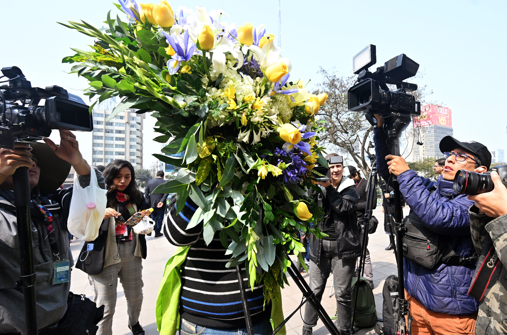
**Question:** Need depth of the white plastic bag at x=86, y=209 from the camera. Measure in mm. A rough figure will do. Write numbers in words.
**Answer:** one thousand two hundred eighty millimetres

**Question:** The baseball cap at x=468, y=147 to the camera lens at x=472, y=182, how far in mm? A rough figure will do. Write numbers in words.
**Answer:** five hundred thirty-six millimetres

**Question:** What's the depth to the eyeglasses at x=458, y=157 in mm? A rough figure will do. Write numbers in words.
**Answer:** one thousand four hundred eighty millimetres

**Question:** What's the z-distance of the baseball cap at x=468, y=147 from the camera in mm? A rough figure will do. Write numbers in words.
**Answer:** one thousand four hundred fifty-six millimetres

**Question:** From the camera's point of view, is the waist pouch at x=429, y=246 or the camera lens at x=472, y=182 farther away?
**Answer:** the waist pouch

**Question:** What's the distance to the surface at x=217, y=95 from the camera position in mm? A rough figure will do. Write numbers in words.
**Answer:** eight hundred ninety-four millimetres

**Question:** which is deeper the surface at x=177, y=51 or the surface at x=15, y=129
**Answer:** the surface at x=15, y=129

